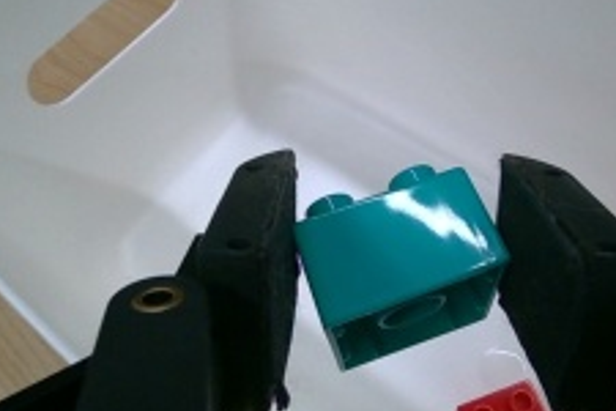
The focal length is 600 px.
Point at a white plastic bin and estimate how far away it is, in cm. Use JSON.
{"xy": [409, 26], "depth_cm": 26.4}
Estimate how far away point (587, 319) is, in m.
0.07
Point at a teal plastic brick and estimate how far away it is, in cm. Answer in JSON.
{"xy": [401, 250], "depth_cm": 9.3}
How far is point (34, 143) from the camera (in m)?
0.25
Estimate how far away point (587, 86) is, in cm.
22.4
